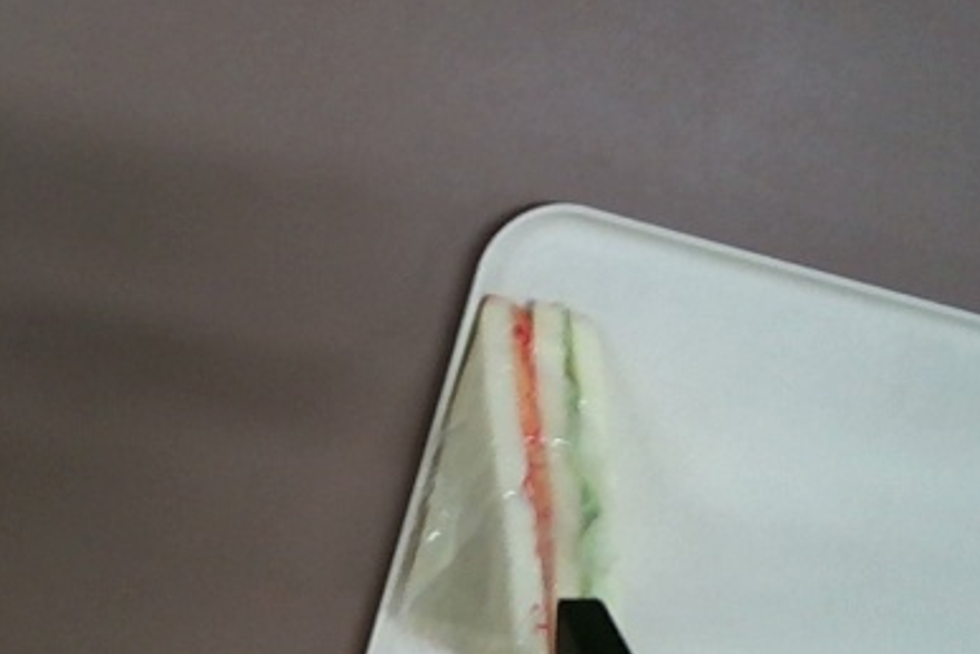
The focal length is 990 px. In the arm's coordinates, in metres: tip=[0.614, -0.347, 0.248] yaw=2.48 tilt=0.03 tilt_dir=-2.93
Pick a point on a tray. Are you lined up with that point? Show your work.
Tray: pixel (915, 520)
Spot straight below the gripper: (359, 329)
Offset right in the picture ≈ 0.236 m
Offset up in the picture ≈ -0.087 m
Picture right, in the arm's axes = (cos(yaw), sin(yaw)) = (cos(2.48), sin(2.48)) = (-0.789, 0.614)
Picture up, in the arm's axes = (-sin(yaw), cos(yaw)) = (-0.614, -0.789)
Move = offset right × picture right + offset up × picture up = 0.236 × (-0.789, 0.614) + (-0.087) × (-0.614, -0.789) = (-0.133, 0.214) m
New position = tip + move = (0.614, -0.347) + (-0.133, 0.214) = (0.481, -0.133) m
Distance to move = √((-0.133)² + 0.214²) = 0.252 m
Lined up (within 0.02 m)? 0.252 ≥ 0.02, so no
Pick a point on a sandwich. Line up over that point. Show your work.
Sandwich: pixel (515, 513)
Spot straight below the gripper: (359, 329)
Offset right in the picture ≈ 0.062 m
Offset up in the picture ≈ -0.073 m
Picture right, in the arm's axes = (cos(yaw), sin(yaw)) = (cos(2.48), sin(2.48)) = (-0.789, 0.614)
Picture up, in the arm's axes = (-sin(yaw), cos(yaw)) = (-0.614, -0.789)
Move = offset right × picture right + offset up × picture up = 0.062 × (-0.789, 0.614) + (-0.073) × (-0.614, -0.789) = (-0.004, 0.096) m
New position = tip + move = (0.614, -0.347) + (-0.004, 0.096) = (0.610, -0.251) m
Distance to move = √((-0.004)² + 0.096²) = 0.096 m
Already lined up (within 0.02 m)? 0.096 ≥ 0.02, so no
